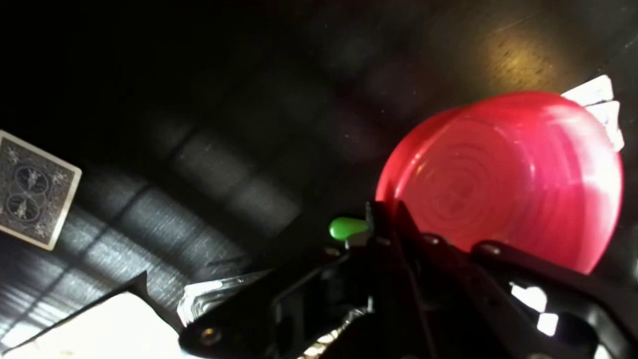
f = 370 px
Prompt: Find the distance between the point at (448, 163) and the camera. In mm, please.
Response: Roughly 189 millimeters.

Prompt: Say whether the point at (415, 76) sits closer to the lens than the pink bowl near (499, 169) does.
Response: No.

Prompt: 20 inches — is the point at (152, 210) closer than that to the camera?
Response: Yes.

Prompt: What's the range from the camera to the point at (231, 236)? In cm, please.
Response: Roughly 31.9 centimeters.

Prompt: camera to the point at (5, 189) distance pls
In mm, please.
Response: Roughly 303 millimeters.

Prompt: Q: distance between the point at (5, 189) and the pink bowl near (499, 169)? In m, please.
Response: Roughly 0.369 meters.

